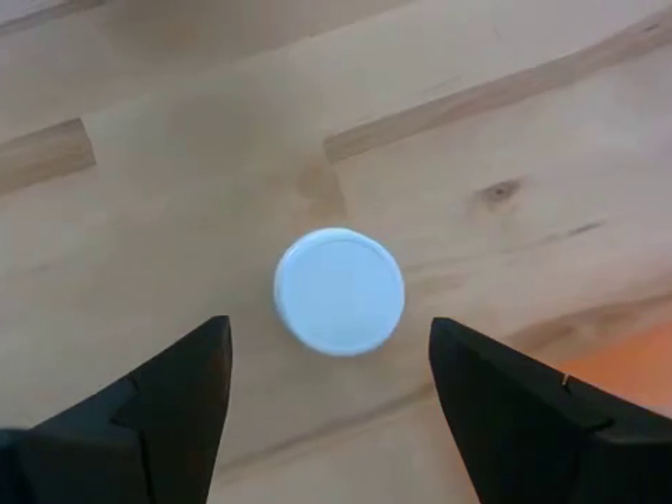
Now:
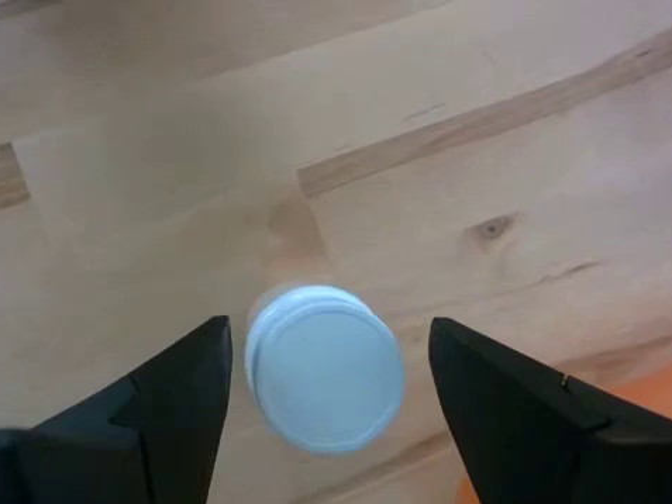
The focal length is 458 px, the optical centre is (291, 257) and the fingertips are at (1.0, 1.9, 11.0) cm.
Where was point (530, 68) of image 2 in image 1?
[539, 43]
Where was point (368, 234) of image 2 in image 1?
[386, 196]
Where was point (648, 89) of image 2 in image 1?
[656, 61]
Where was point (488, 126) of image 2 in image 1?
[498, 97]
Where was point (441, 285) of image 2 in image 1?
[453, 241]
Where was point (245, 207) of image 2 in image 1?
[277, 173]
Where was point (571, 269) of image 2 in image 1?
[576, 229]
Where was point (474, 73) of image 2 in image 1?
[485, 50]
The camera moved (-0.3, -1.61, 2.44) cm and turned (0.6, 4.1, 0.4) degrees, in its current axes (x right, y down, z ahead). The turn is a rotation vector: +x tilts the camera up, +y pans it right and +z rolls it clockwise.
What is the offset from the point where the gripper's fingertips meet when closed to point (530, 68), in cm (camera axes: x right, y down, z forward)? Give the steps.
Match in image 1: (539, 43)
Lens distortion: small
With the camera's turn undone = (539, 43) rotated by (-0.6, -4.1, -0.4) degrees = (496, 55)
Disparity in x = 496 - 530 = -34 px
Pixels from centre = 496 - 291 = 205 px
Depth = (focal length * move right - pixels from centre * move ahead) / disparity = (458 * (-0.3) - 205 * 2.44) / (-34) = (-137.4 - 500.2) / (-34) = -637.6 / (-34) = 18.8 cm
Right of the camera ≈ 10.0 cm
Down from the camera ≈ -7.8 cm
Offset = (right, down, depth) - fingertips = (10.0, -7.8, 18.8) - (1.0, 1.9, 11.0) = (9.0, -9.7, 7.8) cm
If I closed now, would that point be between the fingertips? no
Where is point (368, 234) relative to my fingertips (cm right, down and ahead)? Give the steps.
Match in image 1: (386, 196)
Lens distortion: small
With the camera's turn undone = (386, 196) rotated by (-0.6, -4.1, -0.4) degrees = (352, 201)
Disparity in y = 201 - 234 = -33 px
Pixels from centre = 201 - 257 = -56 px
Depth = (focal length * move down - pixels from centre * move ahead) / disparity = (458 * (-1.61) - (-56) * 2.44) / (-33) = (-737.38 - (-136.64)) / (-33) = -600.74 / (-33) = 18.2 cm
Right of the camera = (x - centre x) * depth / focal length = (368 - 291) * 18.2 / 458 = 3.1 cm
Down from the camera = (y - centre y) * depth / focal length = (234 - 257) * 18.2 / 458 = -0.9 cm
Offset = (right, down, depth) - fingertips = (3.1, -0.9, 18.2) - (1.0, 1.9, 11.0) = (2.1, -2.8, 7.2) cm
If I closed now, would that point be between the fingertips? no
